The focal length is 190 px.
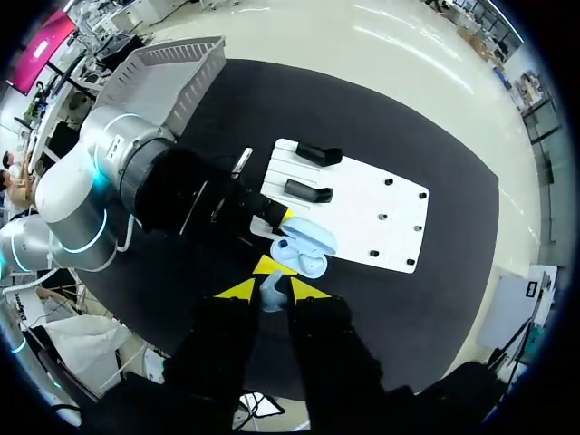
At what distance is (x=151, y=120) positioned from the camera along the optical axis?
33.1 centimetres

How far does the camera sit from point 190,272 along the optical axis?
0.284m

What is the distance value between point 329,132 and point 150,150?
0.278 metres

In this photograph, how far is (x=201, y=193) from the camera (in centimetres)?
16.7

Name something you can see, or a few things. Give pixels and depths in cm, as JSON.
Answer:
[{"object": "light-blue earbud case", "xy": [304, 247], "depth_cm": 15.4}]

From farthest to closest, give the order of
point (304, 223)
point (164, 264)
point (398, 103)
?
1. point (398, 103)
2. point (164, 264)
3. point (304, 223)

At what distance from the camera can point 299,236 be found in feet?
0.502

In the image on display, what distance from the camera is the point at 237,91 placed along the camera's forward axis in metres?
0.320

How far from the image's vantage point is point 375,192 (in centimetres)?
28.3

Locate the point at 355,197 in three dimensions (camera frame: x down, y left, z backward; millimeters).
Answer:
(-23, -120, -284)

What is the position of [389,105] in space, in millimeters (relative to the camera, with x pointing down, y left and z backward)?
(-222, -230, -307)

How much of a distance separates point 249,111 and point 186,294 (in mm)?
341

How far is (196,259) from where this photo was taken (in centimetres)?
28.6

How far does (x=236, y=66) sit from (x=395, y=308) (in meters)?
0.588

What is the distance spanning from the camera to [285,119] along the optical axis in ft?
1.010

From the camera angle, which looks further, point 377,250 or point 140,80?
point 140,80

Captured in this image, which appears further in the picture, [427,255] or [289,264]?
[427,255]

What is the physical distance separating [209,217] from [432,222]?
37.4 centimetres
